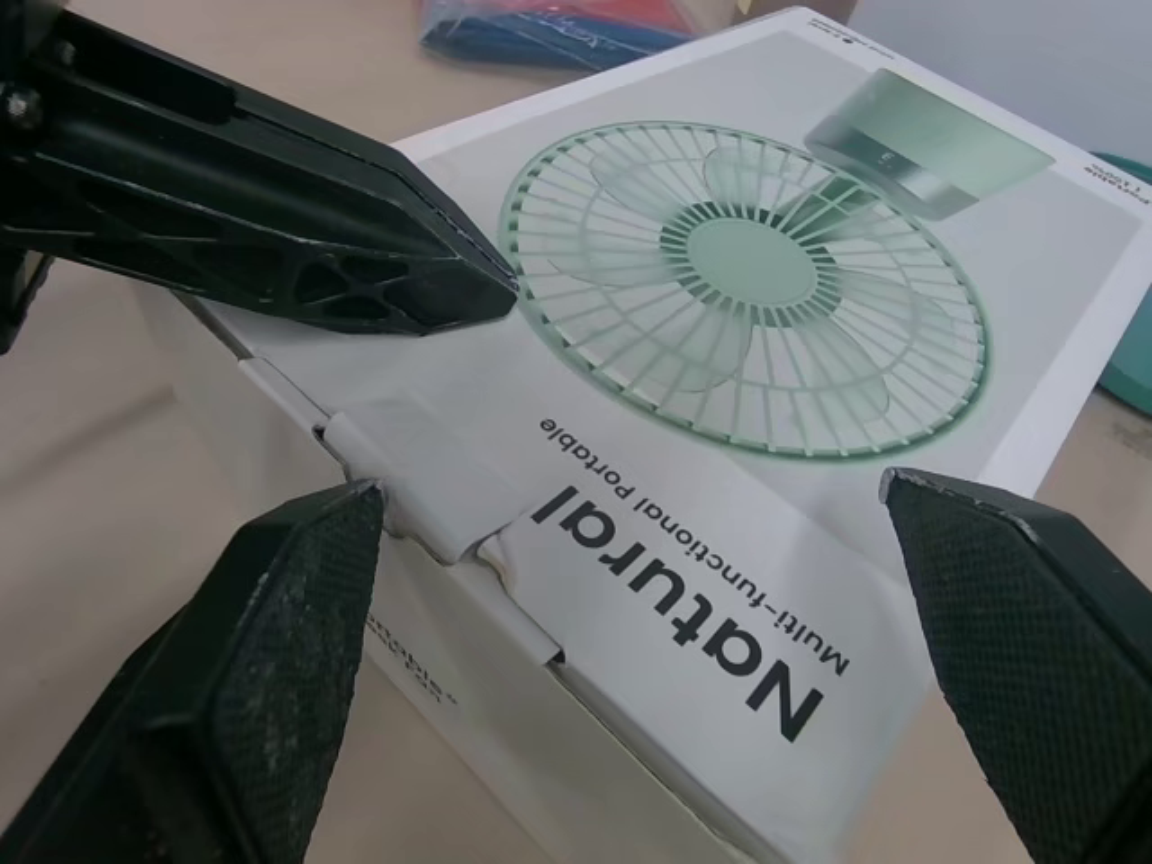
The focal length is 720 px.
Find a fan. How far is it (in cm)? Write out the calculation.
Position in the image: (738, 287)
Edges: (504, 203), (983, 377)
Size in the image = sqrt((983 - 504)^2 + (377 - 203)^2) = 510 px
True size: about 11.0 cm
Depth = focal length * true size / size in the image = 720 * 11.0 / 510 = 15.5 cm
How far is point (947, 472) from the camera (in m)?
0.132
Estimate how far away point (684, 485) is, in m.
0.121
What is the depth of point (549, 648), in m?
0.101
